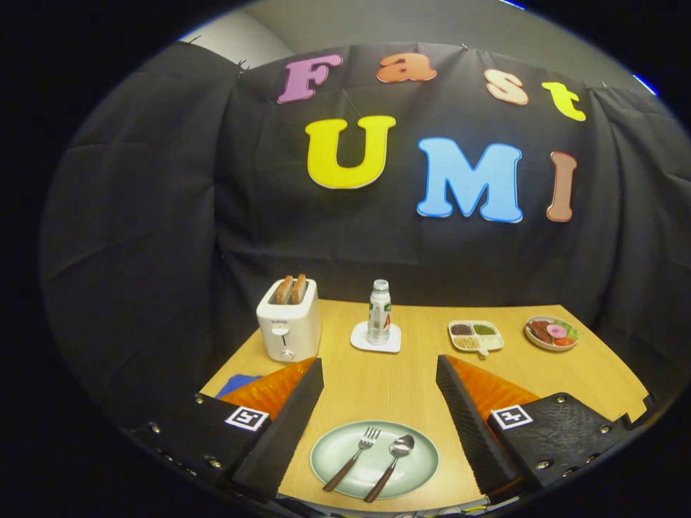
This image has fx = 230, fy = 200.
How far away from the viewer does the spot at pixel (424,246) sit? Approximately 69.3 cm.
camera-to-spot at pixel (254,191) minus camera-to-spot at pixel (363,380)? Approximately 34.0 cm.
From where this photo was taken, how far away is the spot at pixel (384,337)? Approximately 53.9 cm.
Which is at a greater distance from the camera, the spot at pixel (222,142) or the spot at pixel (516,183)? The spot at pixel (222,142).
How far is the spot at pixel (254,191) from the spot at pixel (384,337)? Approximately 70.0 cm.
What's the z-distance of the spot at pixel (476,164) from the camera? Approximately 57.1 cm.
